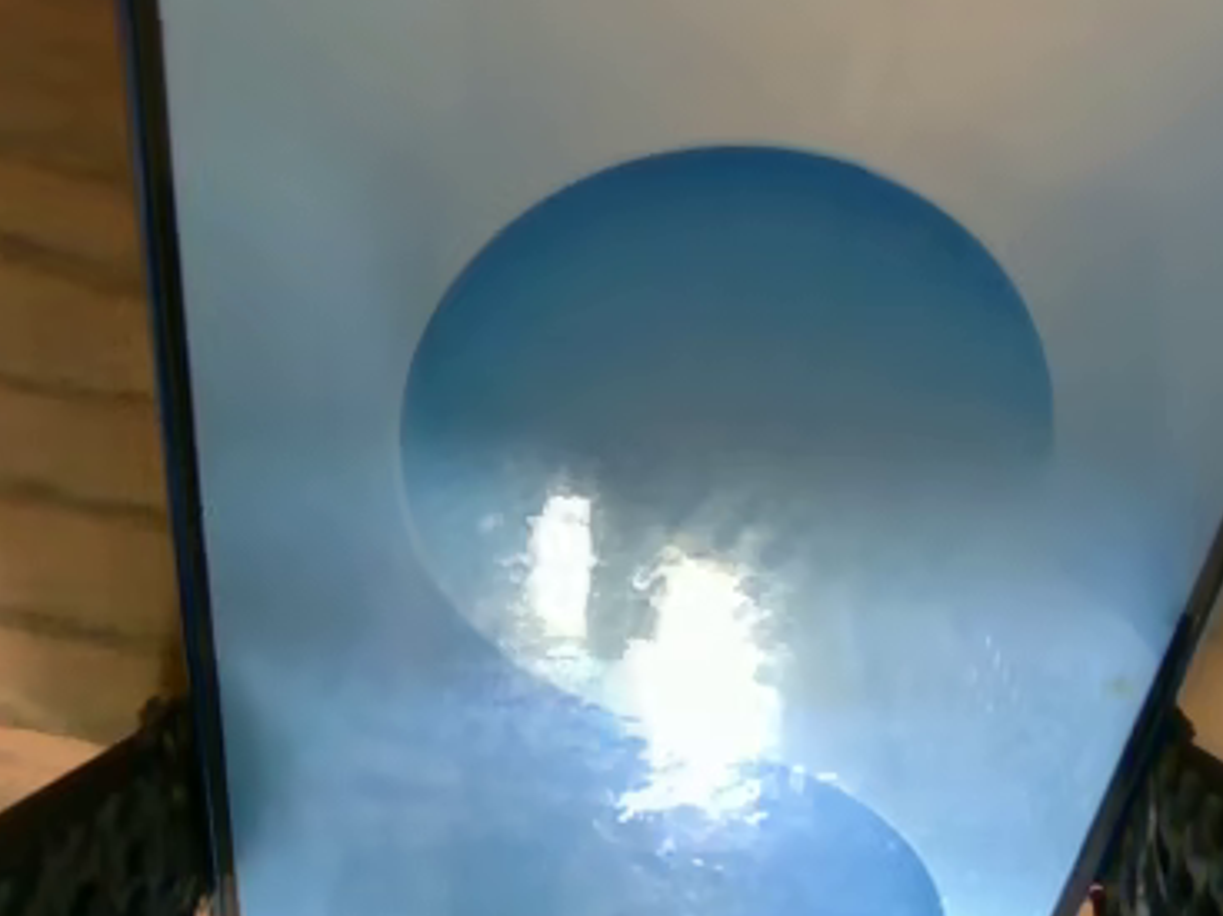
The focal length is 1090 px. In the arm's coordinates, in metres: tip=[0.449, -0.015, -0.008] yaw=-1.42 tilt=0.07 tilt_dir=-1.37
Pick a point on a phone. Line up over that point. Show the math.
Phone: at (768, 161)
Going straight down, the gripper lands at: (651, 789)
Offset right in the picture ≈ 0.007 m
Offset up in the picture ≈ 0.057 m
Picture right, in the arm's axes = (cos(yaw), sin(yaw)) = (cos(-1.42), sin(-1.42)) = (0.150, -0.989)
Picture up, in the arm's axes = (-sin(yaw), cos(yaw)) = (0.989, 0.150)
Move = offset right · picture right + offset up · picture up = 0.007 · (0.150, -0.989) + 0.057 · (0.989, 0.150) = (0.057, 0.002) m
Target = tip + move = (0.449, -0.015) + (0.057, 0.002) = (0.506, -0.013) m
Distance to move = √(0.057² + 0.002²) = 0.057 m
Already lined up (within 0.02 m)? 0.057 ≥ 0.02, so no
